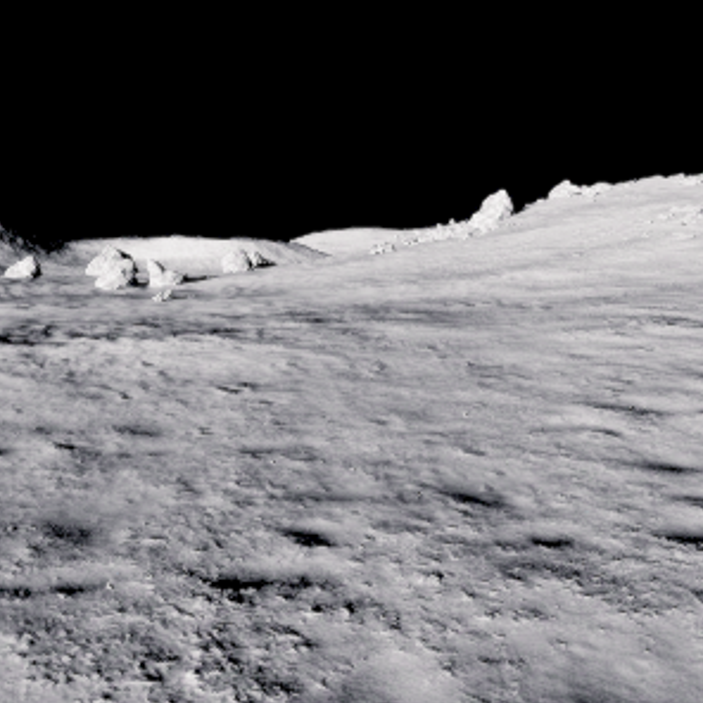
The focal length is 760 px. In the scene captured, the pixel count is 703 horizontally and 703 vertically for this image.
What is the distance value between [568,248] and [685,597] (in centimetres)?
4073

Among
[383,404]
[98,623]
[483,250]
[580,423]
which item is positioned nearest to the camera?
[98,623]

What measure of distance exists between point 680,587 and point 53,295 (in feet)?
175

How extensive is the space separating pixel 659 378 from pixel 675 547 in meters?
7.73

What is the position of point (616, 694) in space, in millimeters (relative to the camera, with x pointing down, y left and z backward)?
(2096, -1661, -4780)

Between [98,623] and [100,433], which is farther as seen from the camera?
[100,433]

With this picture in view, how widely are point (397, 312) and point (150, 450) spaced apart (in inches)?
705

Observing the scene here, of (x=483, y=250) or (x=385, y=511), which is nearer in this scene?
(x=385, y=511)

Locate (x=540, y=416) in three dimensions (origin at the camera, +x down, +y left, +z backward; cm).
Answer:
(100, -302, -1188)

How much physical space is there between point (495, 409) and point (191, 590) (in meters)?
6.95

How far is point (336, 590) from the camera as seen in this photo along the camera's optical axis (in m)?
6.48

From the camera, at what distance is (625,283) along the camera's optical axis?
103ft

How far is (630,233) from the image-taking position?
44544mm

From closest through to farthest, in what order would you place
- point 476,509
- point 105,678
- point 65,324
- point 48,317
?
1. point 105,678
2. point 476,509
3. point 65,324
4. point 48,317

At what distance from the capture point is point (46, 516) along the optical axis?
8641mm

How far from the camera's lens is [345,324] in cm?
2523

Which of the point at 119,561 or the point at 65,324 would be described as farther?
the point at 65,324

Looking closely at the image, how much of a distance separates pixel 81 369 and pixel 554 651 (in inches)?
596

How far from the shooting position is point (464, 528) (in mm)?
7633

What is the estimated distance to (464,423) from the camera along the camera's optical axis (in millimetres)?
11705

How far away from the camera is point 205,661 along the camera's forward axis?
554 centimetres

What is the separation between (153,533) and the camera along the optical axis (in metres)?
7.99

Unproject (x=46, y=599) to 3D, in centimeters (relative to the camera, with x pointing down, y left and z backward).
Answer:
(193, 238, -666)
